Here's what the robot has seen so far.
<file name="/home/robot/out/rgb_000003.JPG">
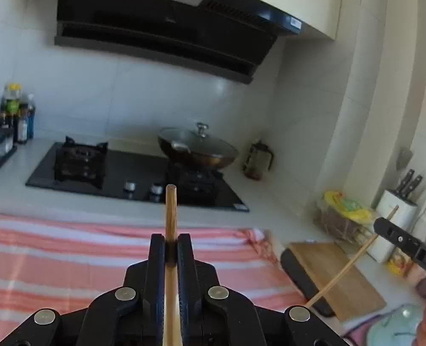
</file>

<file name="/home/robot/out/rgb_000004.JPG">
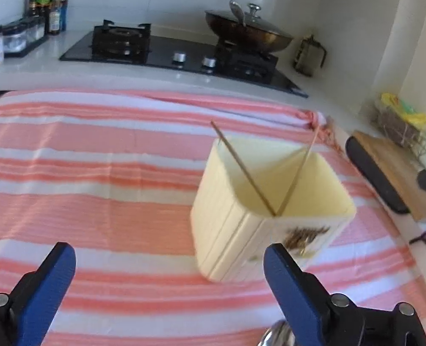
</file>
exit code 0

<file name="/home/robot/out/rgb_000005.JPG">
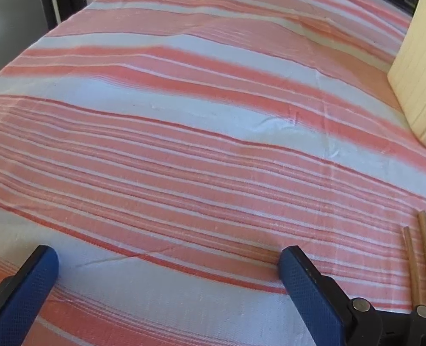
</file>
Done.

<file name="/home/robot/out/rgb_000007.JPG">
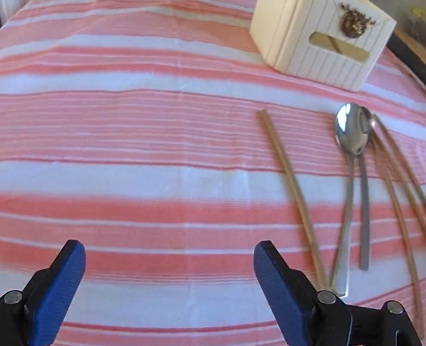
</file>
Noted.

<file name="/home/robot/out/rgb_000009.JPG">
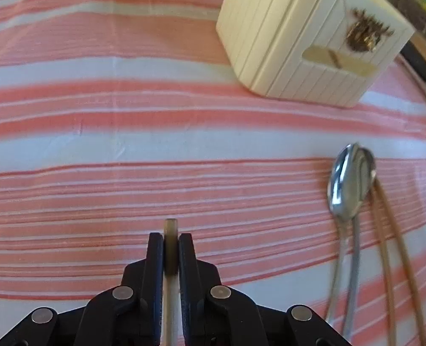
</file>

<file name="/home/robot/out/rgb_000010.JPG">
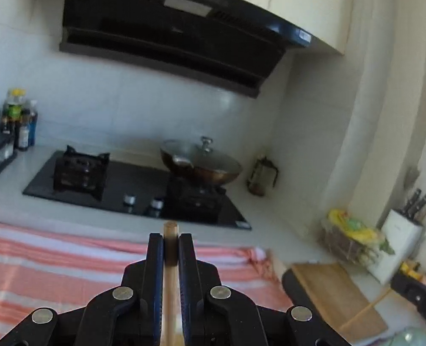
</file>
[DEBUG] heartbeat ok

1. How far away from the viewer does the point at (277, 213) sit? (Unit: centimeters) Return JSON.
{"estimate_cm": 114}
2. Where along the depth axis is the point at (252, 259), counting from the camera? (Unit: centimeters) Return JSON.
{"estimate_cm": 77}
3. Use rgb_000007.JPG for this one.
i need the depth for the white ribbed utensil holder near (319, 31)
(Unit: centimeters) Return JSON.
{"estimate_cm": 25}
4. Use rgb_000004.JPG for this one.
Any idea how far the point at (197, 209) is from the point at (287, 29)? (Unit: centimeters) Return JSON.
{"estimate_cm": 112}
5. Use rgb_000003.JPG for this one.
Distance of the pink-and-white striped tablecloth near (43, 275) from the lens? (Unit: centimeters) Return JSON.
{"estimate_cm": 44}
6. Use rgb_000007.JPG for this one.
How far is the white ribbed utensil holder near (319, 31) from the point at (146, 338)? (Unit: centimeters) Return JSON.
{"estimate_cm": 32}
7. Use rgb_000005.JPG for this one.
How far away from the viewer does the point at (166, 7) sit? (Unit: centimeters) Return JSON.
{"estimate_cm": 27}
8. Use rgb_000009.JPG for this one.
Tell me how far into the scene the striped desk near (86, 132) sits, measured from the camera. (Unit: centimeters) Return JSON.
{"estimate_cm": 16}
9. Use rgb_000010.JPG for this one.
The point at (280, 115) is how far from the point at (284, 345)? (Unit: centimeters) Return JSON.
{"estimate_cm": 132}
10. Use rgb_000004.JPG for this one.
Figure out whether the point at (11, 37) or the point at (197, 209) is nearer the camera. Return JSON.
{"estimate": "point at (197, 209)"}
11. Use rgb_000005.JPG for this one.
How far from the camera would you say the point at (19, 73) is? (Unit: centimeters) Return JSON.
{"estimate_cm": 18}
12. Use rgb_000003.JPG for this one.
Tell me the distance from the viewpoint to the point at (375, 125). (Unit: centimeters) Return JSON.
{"estimate_cm": 93}
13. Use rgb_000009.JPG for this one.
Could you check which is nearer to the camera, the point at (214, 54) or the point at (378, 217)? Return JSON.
{"estimate": "point at (378, 217)"}
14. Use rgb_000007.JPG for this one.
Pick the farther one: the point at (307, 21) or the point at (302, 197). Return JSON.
{"estimate": "point at (307, 21)"}
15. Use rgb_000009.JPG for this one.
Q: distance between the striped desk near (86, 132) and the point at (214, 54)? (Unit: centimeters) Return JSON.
{"estimate_cm": 15}
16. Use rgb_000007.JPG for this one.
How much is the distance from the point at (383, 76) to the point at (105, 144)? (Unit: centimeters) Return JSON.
{"estimate_cm": 49}
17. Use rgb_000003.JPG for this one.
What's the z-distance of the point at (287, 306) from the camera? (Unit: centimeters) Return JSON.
{"estimate_cm": 60}
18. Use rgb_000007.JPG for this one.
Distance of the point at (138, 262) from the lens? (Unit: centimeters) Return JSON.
{"estimate_cm": 14}
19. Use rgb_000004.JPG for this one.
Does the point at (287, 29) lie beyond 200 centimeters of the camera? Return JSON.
{"estimate": false}
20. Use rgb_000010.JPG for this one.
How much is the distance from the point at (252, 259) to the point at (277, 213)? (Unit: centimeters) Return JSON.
{"estimate_cm": 41}
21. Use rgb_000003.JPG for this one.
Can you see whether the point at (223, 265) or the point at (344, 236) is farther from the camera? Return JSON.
{"estimate": "point at (344, 236)"}
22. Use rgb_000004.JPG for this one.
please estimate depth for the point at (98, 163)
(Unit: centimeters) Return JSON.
{"estimate_cm": 39}
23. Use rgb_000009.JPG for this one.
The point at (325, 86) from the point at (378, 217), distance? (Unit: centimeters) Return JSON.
{"estimate_cm": 13}
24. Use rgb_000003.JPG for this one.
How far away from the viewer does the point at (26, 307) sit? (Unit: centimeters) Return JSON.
{"estimate_cm": 35}
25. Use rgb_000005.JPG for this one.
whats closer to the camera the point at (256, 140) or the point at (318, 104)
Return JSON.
{"estimate": "point at (256, 140)"}
